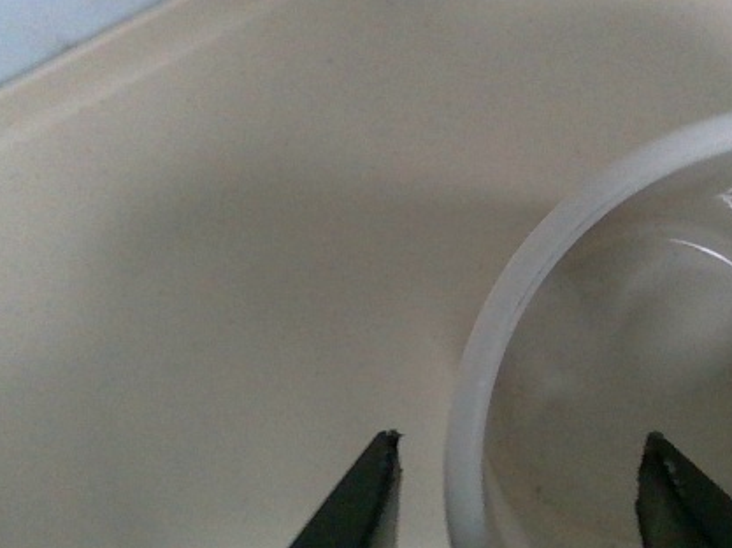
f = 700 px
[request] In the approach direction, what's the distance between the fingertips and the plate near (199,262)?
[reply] That'd be 7.9 centimetres.
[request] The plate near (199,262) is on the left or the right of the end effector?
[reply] Left, I think.
